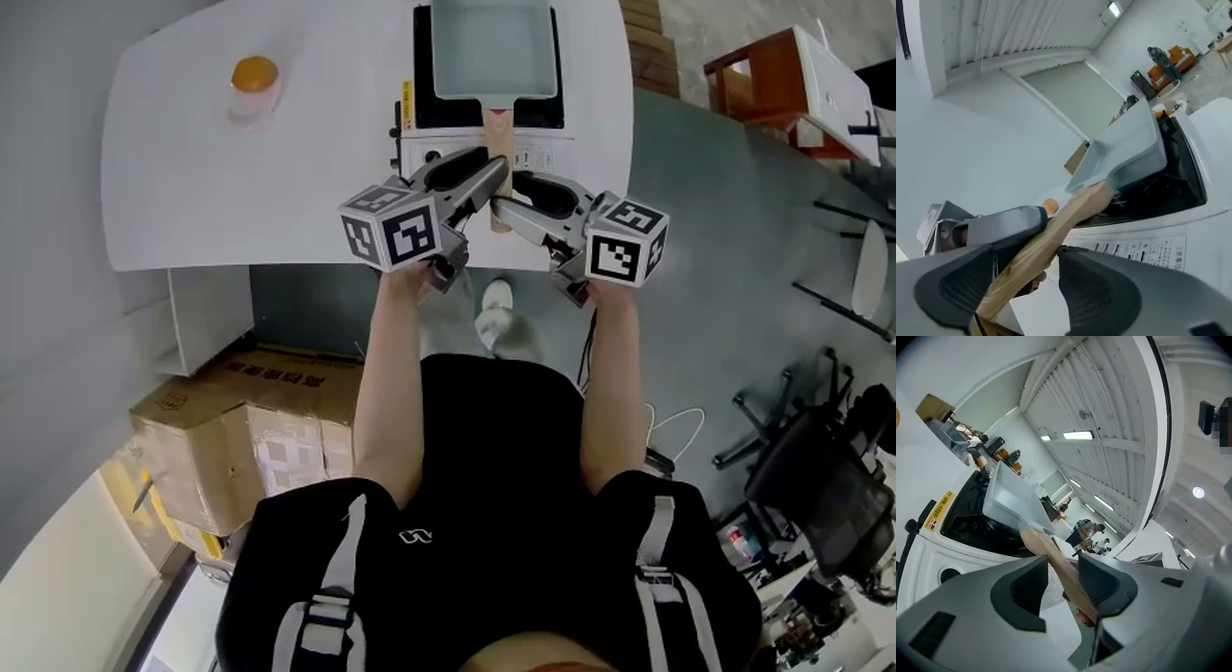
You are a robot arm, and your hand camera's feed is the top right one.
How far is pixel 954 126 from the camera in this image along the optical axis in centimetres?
106.6

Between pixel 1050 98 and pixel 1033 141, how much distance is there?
48.06 inches

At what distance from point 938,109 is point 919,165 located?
0.68 m

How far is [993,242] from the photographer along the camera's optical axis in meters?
0.09

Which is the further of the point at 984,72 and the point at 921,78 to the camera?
the point at 984,72

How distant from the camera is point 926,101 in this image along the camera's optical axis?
3.159 feet

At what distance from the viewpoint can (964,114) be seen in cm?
117.9

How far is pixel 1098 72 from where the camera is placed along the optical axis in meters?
4.32

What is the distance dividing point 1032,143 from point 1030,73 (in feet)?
5.91

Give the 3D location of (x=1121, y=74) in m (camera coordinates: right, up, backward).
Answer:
(2.230, 3.354, -4.576)

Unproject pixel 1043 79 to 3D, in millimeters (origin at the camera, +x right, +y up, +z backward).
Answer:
(-333, 1764, -2493)

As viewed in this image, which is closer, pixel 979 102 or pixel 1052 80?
pixel 979 102

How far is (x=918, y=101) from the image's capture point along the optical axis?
90.3cm

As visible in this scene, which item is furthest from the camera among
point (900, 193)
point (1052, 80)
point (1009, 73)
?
point (1052, 80)

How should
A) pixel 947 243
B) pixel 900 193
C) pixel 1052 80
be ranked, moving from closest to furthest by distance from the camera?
pixel 947 243 < pixel 900 193 < pixel 1052 80

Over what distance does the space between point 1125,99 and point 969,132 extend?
16.230 feet

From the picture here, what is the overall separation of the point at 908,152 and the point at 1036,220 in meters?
1.50

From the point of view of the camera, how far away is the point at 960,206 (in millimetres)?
877

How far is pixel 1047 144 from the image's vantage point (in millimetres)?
1627

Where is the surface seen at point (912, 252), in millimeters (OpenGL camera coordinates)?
(-1099, -646, -515)

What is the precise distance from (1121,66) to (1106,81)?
3.167ft

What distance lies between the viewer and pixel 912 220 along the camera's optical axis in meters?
0.60

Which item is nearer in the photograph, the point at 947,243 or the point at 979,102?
the point at 947,243
